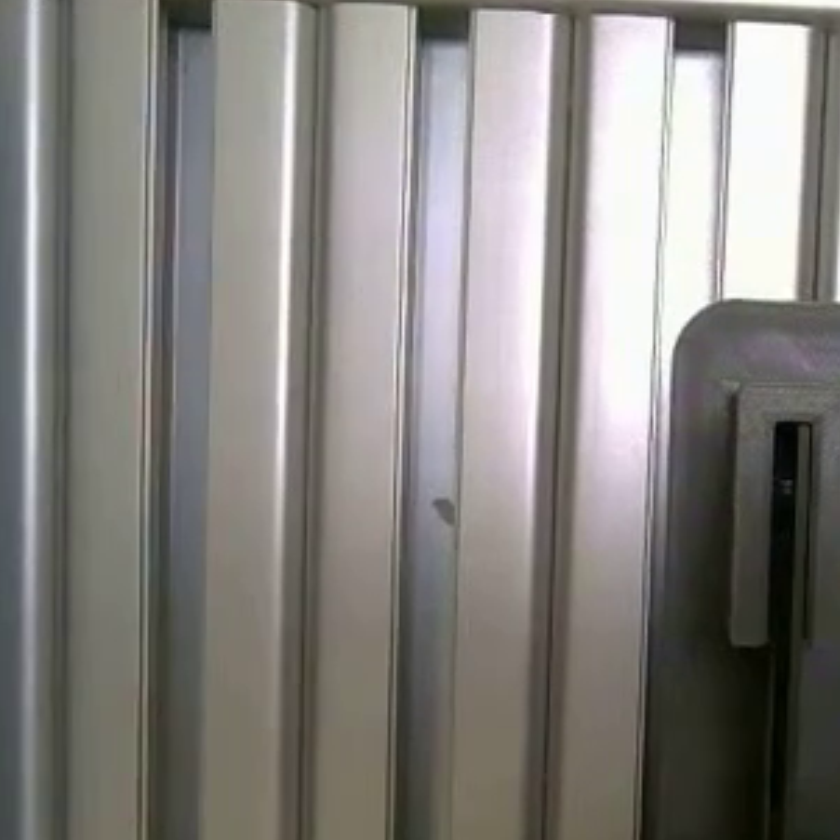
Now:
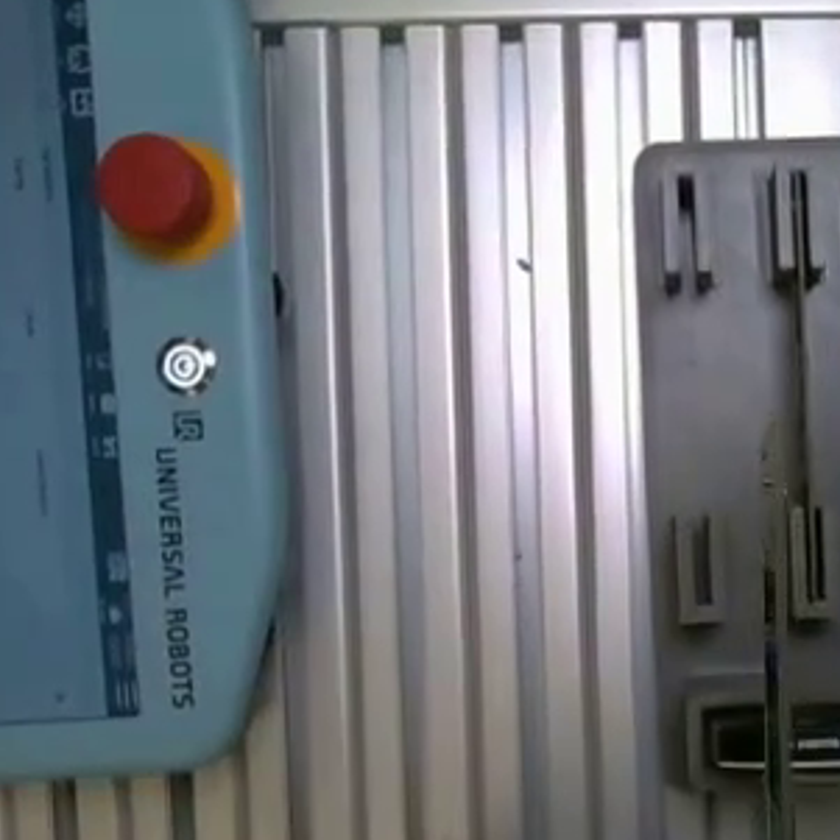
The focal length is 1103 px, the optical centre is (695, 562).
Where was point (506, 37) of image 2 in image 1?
[433, 31]
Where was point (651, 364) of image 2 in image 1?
[687, 767]
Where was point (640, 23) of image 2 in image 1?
[725, 22]
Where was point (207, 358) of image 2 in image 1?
out of view
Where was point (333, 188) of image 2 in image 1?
[51, 329]
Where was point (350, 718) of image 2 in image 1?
out of view
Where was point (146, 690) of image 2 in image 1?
out of view
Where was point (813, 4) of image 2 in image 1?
out of view
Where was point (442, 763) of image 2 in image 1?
out of view
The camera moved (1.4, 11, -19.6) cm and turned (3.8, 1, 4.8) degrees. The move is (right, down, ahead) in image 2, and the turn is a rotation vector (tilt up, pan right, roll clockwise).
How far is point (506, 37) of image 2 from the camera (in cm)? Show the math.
Match in image 1: (433, 31)
Lens distortion: small
With the camera's turn undone = (433, 31) rotated by (-3.8, -1, -4.8) degrees = (381, 140)
Shift in x = 381 - 506 = -125 px
Pixels from centre = 381 - 695 = -314 px
Depth = (focal length * move right - pixels from centre * move ahead) / shift = (1103 * 1.4 - (-314) * (-19.6)) / (-125) = (1544.2 - 6154.4) / (-125) = -4610.2 / (-125) = 36.9 cm
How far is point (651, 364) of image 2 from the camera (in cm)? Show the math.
Match in image 1: (687, 767)
Lens distortion: small
With the camera's turn undone = (687, 767) rotated by (-3.8, -1, -4.8) degrees = (688, 844)
Shift in y = 844 - 364 = 480 px
Pixels from centre = 844 - 562 = 282 px
Depth = (focal length * move down - pixels from centre * move ahead) / shift = (1103 * 11 - 282 * (-19.6)) / 480 = (12133 - (-5527.2)) / 480 = 17660.2 / 480 = 36.8 cm
